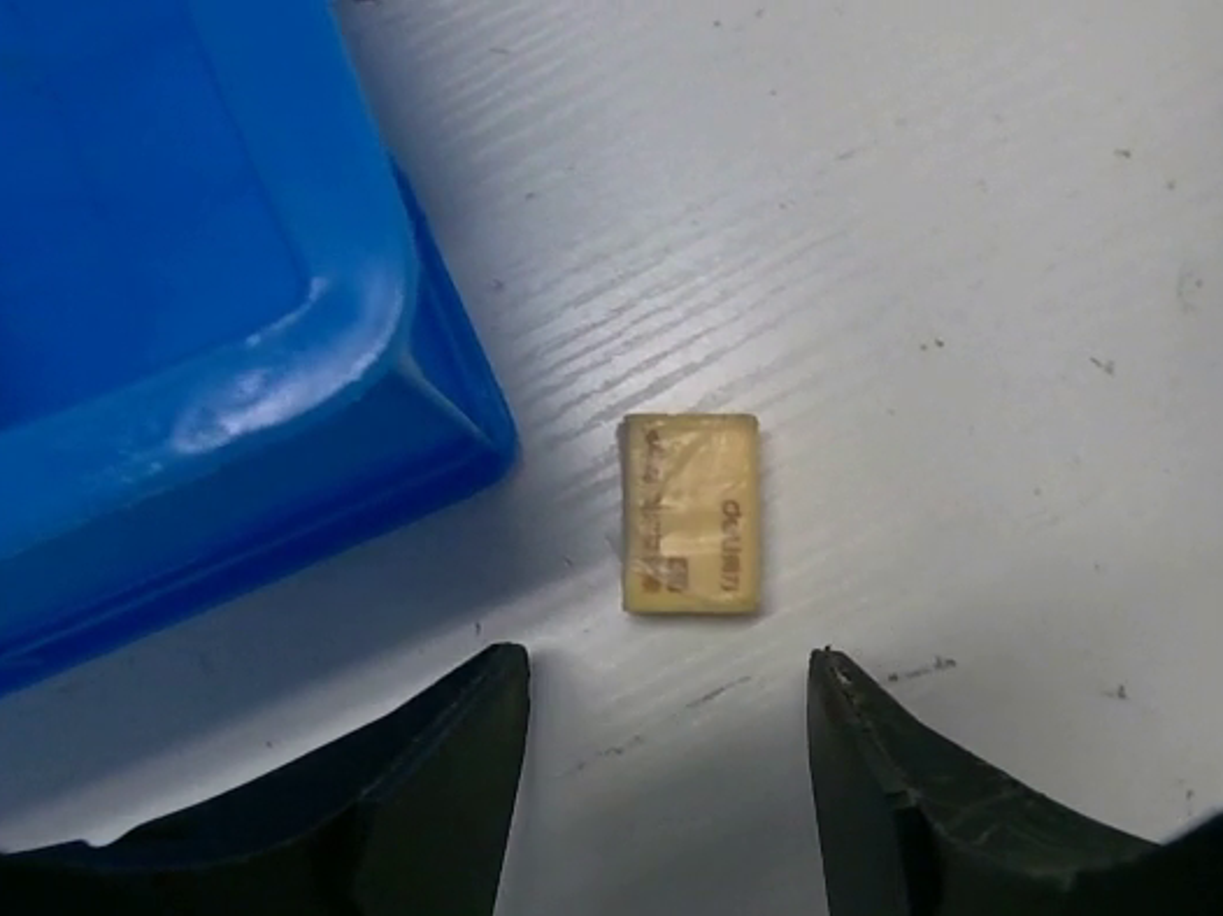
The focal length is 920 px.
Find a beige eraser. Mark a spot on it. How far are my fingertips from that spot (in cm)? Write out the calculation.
Where the fingertips would meet: at (663, 667), depth ≈ 14.9 cm
Beige eraser: at (691, 468), depth ≈ 14.8 cm
Ahead = object depth − fingertip depth = 14.8 − 14.9 = -0.1 cm
Right of the fingertips ≈ 0.5 cm
Down from the fingertips ≈ -3.2 cm
Straight-line distance = √(ahead² + right² + down²) = √((-0.1)² + 0.5² + (-3.2)²) = 3.2 cm
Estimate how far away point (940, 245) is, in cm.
16.2
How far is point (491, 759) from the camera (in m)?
0.12
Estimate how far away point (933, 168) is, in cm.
16.2
